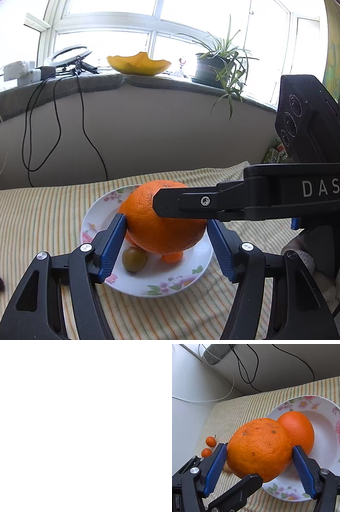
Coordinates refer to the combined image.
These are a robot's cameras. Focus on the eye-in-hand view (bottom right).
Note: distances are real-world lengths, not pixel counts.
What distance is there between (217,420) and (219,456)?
0.394m

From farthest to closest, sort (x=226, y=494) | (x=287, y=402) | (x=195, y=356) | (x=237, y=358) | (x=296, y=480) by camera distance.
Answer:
1. (x=195, y=356)
2. (x=237, y=358)
3. (x=287, y=402)
4. (x=296, y=480)
5. (x=226, y=494)

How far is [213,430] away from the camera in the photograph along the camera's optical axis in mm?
457

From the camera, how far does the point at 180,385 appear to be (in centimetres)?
45.0

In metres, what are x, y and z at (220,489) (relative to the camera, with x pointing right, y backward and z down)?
(-0.096, -0.293, 0.168)

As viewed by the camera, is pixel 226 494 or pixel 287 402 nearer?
pixel 226 494

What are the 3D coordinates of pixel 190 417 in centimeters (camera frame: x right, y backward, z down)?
(-29.4, -49.6, -4.3)

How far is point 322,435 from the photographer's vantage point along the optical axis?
184 millimetres

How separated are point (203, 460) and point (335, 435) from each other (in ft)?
0.571

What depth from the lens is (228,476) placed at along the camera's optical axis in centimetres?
29.6

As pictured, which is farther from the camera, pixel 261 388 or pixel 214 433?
pixel 261 388

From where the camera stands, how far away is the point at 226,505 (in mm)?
84

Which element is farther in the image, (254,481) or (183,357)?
(183,357)

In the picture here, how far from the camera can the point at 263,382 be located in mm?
511

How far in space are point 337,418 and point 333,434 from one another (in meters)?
0.026

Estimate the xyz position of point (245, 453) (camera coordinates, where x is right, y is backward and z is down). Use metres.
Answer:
(-0.009, -0.104, 0.022)

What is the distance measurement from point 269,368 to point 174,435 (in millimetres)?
480

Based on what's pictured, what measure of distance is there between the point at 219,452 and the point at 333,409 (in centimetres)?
16.9

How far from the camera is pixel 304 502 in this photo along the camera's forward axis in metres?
0.158

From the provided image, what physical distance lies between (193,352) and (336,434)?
25.10 inches

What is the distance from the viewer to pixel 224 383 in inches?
23.95

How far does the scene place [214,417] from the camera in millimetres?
507

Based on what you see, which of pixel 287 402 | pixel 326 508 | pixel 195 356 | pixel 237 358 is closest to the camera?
pixel 326 508
